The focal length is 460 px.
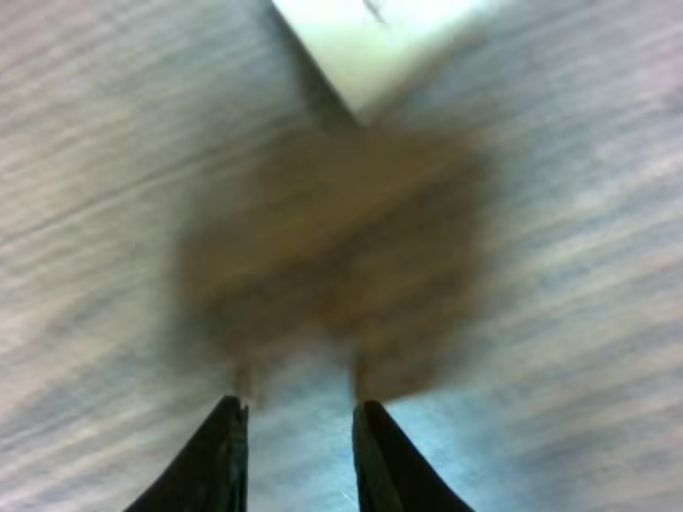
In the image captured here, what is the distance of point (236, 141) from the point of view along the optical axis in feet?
0.297

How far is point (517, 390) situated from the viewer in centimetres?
10.1

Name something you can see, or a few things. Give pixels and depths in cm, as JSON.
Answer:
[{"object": "whitish cube", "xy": [382, 36], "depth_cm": 8.0}]

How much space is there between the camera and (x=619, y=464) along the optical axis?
0.342 ft

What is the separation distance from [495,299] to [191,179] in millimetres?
67

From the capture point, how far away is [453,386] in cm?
10.1

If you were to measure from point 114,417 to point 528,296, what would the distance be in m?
0.097

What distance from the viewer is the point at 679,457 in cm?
10.3

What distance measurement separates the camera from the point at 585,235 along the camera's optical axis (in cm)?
9.3

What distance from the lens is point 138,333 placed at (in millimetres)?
101

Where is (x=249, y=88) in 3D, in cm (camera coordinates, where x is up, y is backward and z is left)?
(3.2, -8.8, 1.8)

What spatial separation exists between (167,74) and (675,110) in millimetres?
95

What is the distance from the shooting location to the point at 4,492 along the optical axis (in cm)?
11.3

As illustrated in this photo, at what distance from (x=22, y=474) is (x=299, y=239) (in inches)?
3.74

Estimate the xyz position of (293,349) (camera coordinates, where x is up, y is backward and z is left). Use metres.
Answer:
(-0.020, -0.101, 0.011)

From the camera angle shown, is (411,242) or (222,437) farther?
(411,242)

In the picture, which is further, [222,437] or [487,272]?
[487,272]
